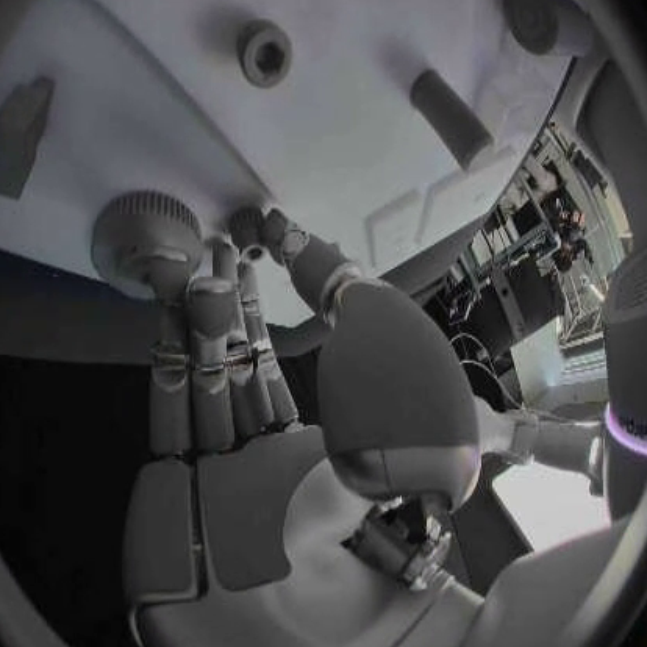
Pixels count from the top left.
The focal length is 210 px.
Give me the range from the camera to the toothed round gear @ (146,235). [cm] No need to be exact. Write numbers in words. seven centimetres
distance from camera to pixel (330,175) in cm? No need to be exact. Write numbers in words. ten centimetres
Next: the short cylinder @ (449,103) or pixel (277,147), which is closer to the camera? the short cylinder @ (449,103)
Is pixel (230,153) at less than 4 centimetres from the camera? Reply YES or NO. NO
